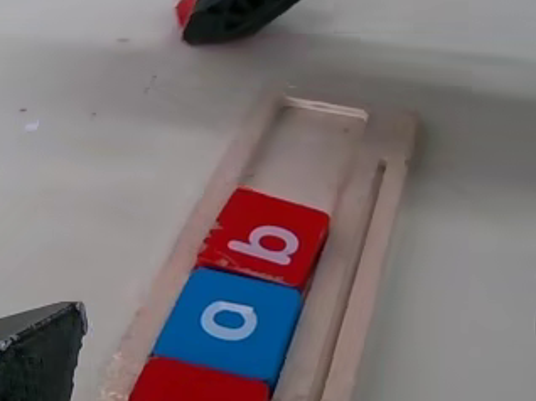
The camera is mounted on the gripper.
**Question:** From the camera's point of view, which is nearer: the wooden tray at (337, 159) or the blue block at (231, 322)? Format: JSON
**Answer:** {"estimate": "blue block"}

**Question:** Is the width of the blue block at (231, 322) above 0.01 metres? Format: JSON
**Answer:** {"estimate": true}

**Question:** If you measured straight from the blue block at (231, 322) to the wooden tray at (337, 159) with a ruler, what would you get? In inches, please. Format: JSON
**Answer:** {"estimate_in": 3.4}

